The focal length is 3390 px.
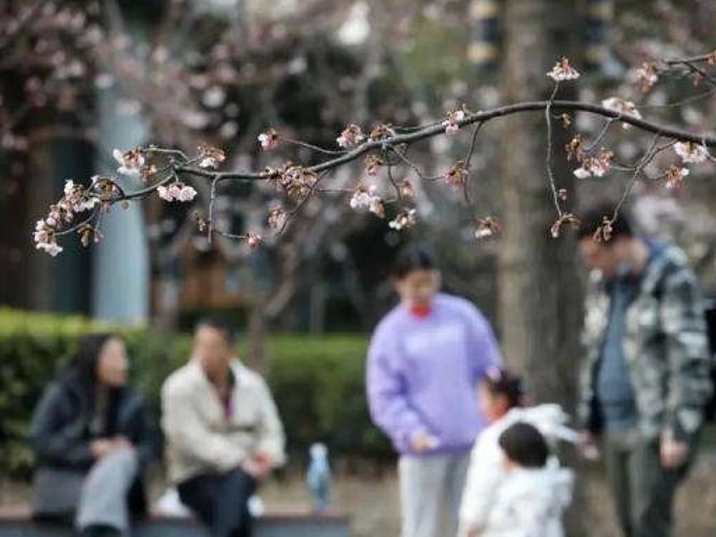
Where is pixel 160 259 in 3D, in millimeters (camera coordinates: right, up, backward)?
(-1738, 80, -29772)

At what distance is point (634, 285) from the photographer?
14.0 meters

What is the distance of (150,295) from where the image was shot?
140ft

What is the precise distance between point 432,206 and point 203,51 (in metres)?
5.22

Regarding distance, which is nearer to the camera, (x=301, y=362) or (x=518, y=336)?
(x=518, y=336)

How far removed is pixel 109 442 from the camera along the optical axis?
16.2 m

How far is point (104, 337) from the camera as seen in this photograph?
1611 centimetres

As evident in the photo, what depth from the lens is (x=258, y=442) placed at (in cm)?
1638

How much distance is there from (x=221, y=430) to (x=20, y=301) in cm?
2321

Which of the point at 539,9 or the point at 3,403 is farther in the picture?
the point at 3,403

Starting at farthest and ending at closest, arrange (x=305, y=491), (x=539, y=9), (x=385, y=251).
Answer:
(x=385, y=251)
(x=305, y=491)
(x=539, y=9)

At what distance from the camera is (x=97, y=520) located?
15.7 meters

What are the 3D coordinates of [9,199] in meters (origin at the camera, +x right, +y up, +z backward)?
(-3.82, 0.76, -37.14)

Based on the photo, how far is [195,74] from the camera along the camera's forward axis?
28129mm

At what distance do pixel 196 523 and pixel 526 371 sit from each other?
1790mm

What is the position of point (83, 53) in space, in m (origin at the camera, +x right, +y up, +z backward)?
(-2.21, 1.73, -27.29)

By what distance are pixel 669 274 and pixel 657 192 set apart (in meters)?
12.6

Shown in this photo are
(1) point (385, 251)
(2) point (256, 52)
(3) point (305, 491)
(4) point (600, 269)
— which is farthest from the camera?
(1) point (385, 251)

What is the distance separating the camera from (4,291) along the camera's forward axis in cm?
3911

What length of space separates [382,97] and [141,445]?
16534mm

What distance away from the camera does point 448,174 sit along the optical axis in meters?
7.13

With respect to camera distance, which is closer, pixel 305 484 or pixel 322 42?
pixel 305 484

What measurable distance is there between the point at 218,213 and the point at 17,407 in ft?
16.9
